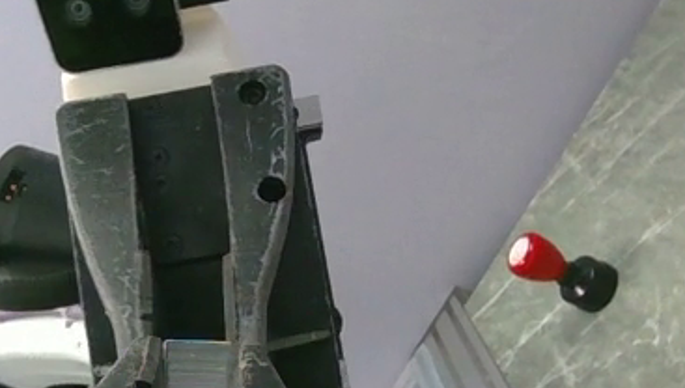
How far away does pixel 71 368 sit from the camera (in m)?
0.453

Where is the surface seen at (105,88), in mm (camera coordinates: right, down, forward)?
(-76, -34, 255)

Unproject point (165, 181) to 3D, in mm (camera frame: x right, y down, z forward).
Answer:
(-51, -3, 227)

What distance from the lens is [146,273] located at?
0.192m

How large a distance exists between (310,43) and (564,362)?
353 millimetres

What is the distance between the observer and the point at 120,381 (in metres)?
0.111

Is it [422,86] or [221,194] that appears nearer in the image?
[221,194]

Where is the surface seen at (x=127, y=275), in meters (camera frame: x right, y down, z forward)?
(-0.053, 0.020, 0.193)

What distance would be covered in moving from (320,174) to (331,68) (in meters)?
0.104

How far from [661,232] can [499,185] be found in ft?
0.725

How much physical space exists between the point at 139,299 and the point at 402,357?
28.30 inches

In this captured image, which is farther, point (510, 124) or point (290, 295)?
point (510, 124)

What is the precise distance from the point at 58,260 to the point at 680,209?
1.538 feet

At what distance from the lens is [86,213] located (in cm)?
20.8

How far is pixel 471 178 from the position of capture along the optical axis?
82.0 cm

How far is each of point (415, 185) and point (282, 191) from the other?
60.8 cm

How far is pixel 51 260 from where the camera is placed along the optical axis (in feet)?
0.989

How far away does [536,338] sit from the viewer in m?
0.702

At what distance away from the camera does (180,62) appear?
0.256 meters

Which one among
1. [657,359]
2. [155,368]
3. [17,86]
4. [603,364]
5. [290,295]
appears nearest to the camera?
[155,368]

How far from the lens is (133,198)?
210mm

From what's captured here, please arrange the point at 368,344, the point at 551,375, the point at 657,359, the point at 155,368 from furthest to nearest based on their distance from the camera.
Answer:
the point at 368,344, the point at 551,375, the point at 657,359, the point at 155,368

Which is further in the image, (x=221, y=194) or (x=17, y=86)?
(x=17, y=86)
